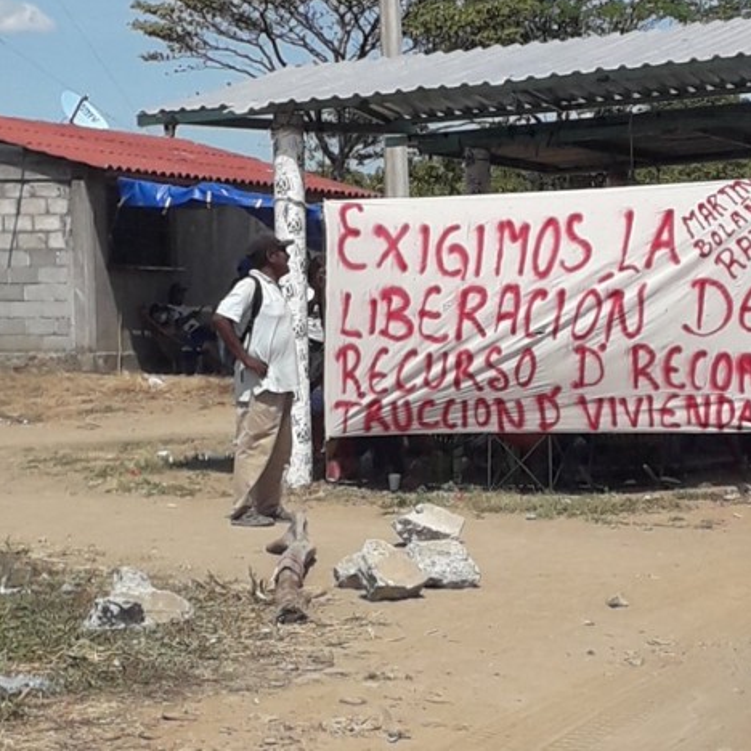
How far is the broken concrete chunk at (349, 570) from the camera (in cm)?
819.5
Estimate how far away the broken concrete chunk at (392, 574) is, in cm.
798.8
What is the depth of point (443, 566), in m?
8.344
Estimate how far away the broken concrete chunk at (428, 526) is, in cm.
918.8
